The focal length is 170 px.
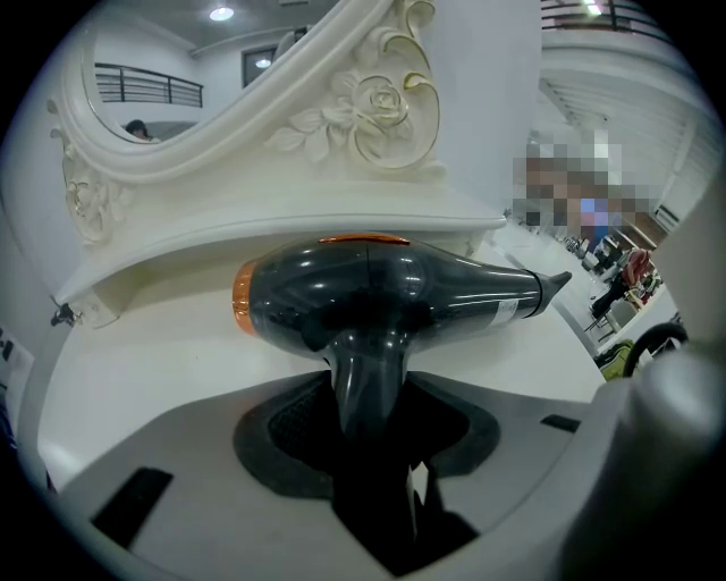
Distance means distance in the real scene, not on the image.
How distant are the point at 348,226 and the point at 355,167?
13.4 cm

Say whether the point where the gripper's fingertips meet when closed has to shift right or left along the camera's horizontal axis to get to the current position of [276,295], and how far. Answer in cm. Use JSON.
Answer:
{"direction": "left", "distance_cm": 5.4}

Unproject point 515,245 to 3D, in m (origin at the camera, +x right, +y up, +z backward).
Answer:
(2.551, 0.741, -2.339)

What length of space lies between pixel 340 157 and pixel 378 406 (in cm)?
25.2

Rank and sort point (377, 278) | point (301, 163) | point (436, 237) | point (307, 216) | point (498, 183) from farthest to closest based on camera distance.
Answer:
1. point (498, 183)
2. point (301, 163)
3. point (436, 237)
4. point (307, 216)
5. point (377, 278)

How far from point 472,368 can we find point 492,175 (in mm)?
399

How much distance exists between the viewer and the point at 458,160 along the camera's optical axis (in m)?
0.243

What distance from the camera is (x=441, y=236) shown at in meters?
0.149

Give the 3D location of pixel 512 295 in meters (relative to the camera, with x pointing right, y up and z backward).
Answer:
(0.108, -0.005, -0.104)

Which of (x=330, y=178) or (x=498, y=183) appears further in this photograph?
(x=498, y=183)

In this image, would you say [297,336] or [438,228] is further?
[438,228]

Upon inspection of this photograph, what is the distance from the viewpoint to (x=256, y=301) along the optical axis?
8.4 cm

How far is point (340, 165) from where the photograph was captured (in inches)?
7.47

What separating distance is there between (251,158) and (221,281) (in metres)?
0.159

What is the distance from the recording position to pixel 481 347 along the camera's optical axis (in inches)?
5.65

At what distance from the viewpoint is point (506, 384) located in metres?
0.118

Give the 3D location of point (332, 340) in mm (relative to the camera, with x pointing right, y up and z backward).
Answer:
(-18, -28, -87)

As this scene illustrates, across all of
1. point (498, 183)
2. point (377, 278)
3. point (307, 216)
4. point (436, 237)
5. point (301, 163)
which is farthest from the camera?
point (498, 183)

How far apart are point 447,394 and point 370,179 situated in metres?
0.243

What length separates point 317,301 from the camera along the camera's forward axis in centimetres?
8.2

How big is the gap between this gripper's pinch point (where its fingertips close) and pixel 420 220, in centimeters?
11.4

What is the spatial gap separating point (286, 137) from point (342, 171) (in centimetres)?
8.1

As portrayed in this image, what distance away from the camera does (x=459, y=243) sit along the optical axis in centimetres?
17.0

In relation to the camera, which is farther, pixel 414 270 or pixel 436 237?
pixel 436 237

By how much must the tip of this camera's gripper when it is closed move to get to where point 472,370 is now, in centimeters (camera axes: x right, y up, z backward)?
(8.5, -1.9, -1.9)

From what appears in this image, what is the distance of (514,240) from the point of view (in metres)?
2.487

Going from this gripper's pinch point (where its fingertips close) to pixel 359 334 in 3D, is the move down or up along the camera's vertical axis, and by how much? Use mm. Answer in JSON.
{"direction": "up", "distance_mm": 31}
